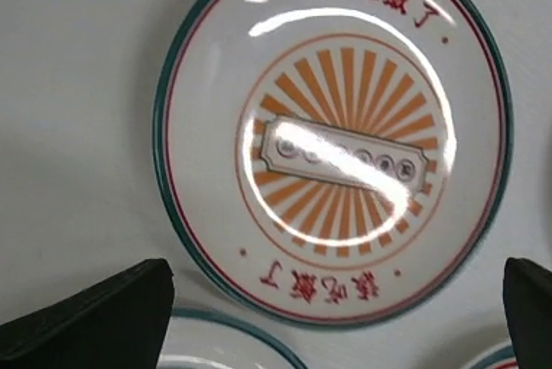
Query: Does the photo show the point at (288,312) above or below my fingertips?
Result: In the photo, the point at (288,312) is below the fingertips.
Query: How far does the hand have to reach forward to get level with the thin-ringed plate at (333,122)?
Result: Close to 0.118 metres.
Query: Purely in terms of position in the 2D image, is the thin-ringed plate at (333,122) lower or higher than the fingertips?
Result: The thin-ringed plate at (333,122) is higher in the 2D image.
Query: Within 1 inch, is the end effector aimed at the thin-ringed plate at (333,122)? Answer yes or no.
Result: no
